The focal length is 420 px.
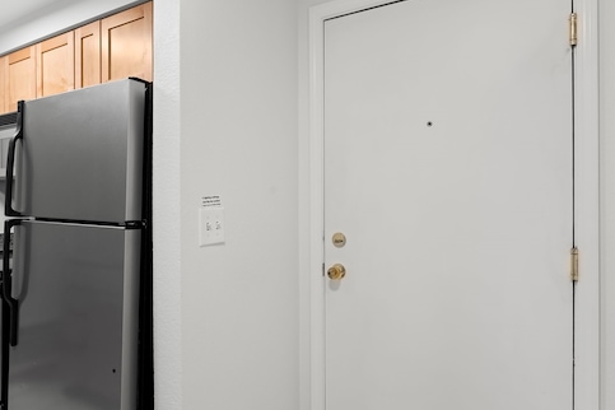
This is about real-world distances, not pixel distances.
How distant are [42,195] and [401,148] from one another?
4.78 ft

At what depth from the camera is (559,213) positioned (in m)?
1.49

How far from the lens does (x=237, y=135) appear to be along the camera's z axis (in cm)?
155

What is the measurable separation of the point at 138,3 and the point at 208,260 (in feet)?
4.33

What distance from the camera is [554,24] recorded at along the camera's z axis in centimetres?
148

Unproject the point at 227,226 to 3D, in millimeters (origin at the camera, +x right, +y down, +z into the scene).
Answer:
(-297, 76, 1503)

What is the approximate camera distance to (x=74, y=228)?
4.77 ft

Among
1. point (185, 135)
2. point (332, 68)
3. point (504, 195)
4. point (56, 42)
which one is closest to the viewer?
point (185, 135)

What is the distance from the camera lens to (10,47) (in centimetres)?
247

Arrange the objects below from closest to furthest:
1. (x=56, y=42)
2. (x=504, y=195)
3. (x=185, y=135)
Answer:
(x=185, y=135)
(x=504, y=195)
(x=56, y=42)

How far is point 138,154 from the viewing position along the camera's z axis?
135 cm

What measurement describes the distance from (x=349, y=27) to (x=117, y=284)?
4.57 feet

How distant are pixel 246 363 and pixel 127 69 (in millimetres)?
1436

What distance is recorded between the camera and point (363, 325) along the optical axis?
1818mm

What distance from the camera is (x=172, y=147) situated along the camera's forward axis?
131cm

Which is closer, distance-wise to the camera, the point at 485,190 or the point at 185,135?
the point at 185,135

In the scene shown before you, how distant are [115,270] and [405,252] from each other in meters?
1.11

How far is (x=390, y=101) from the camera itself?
1732mm

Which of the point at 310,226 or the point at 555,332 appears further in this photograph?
the point at 310,226

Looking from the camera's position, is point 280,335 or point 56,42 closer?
point 280,335

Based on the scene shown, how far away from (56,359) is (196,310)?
67cm

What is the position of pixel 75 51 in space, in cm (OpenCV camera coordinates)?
(-125, -83, 213)

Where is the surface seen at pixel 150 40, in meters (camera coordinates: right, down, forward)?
(-0.71, -0.75, 1.82)
